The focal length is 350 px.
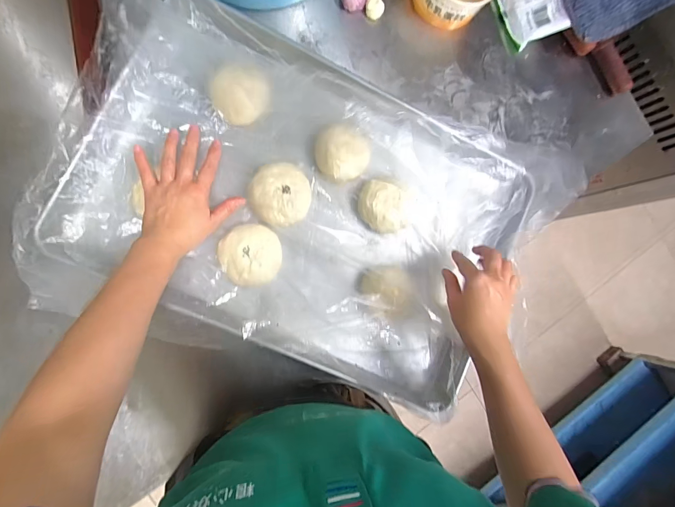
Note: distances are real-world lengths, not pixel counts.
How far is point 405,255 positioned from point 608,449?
151.1cm

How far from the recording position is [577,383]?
159.4 cm

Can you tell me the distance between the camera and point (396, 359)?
54.6 centimetres

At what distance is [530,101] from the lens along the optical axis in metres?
0.62

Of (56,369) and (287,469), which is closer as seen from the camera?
(287,469)

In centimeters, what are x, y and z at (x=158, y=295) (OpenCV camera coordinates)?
(-19.9, 4.7, 39.2)

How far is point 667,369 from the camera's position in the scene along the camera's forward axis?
138.9 cm

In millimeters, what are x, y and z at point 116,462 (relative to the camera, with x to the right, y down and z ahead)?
(-297, 280, 471)

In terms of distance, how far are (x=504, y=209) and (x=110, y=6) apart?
57.7cm

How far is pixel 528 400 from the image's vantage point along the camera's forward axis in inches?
15.82

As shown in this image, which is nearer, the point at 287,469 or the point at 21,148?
the point at 287,469

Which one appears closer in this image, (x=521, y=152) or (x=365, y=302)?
(x=365, y=302)

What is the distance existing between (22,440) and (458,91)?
68.7 centimetres

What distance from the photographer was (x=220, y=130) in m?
0.51

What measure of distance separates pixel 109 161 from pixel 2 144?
156mm

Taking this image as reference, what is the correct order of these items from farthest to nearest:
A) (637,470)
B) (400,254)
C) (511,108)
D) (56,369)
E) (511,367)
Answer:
(637,470), (511,108), (400,254), (511,367), (56,369)

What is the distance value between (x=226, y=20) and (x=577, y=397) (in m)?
1.93

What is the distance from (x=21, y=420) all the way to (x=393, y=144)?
469 mm

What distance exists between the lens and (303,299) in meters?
0.53

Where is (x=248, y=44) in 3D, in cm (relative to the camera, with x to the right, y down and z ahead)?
(-12.9, -30.5, 51.3)

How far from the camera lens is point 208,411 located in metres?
0.51

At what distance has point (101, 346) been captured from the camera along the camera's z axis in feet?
1.07

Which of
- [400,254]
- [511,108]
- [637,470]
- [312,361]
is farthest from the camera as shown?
[637,470]
